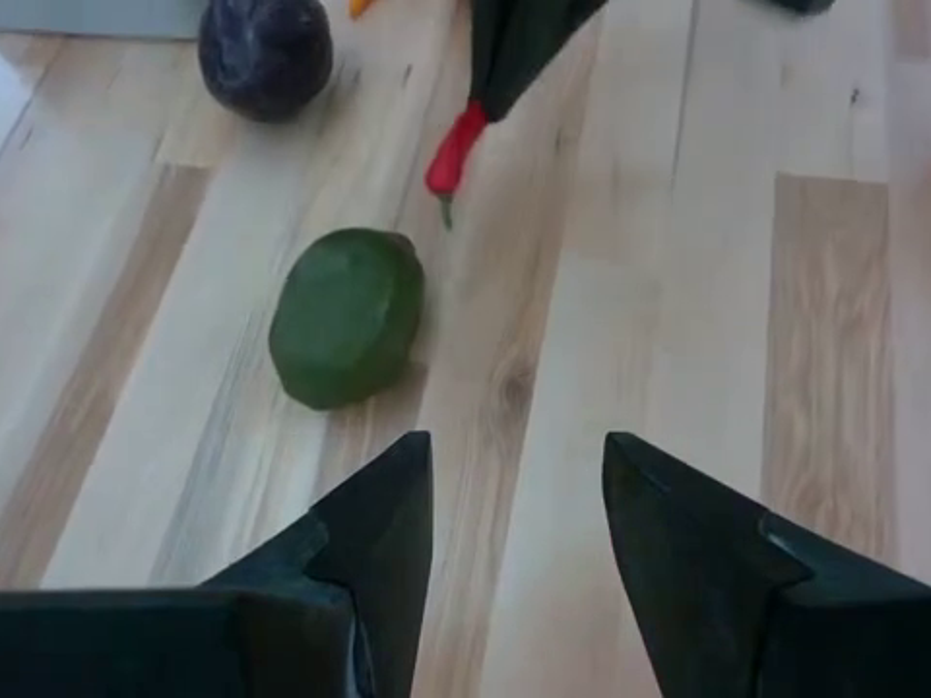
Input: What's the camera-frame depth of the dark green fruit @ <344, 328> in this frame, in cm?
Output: 22.8 cm
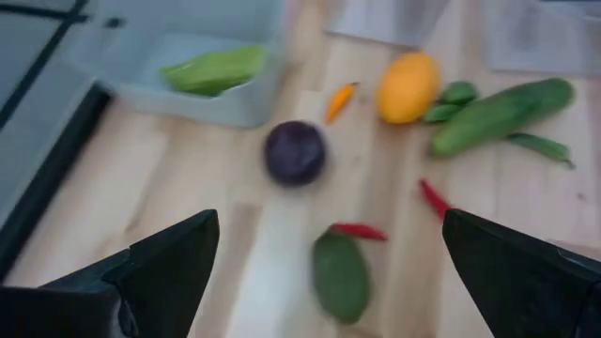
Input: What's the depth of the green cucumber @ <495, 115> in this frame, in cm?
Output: 29.1 cm
